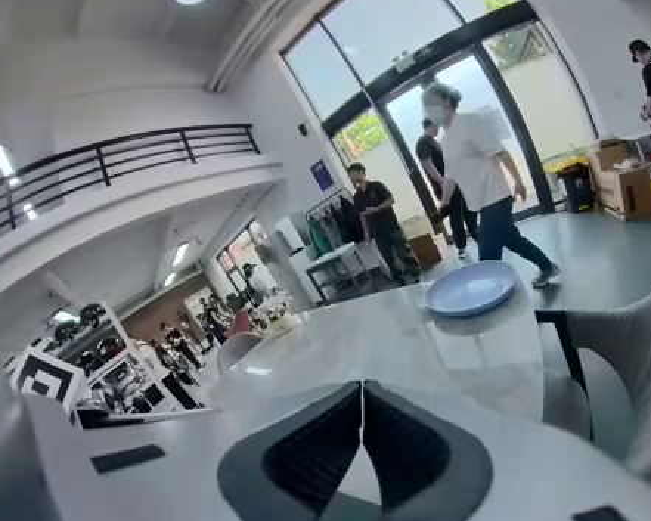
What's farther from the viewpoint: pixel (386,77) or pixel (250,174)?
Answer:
pixel (250,174)
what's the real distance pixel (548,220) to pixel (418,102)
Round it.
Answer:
2.3 metres
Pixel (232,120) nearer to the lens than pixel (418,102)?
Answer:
no
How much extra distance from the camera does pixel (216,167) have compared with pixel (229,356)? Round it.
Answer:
1.8 metres
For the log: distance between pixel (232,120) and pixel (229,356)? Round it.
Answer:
4.2 metres
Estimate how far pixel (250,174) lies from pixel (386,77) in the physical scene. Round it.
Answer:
2.5 metres
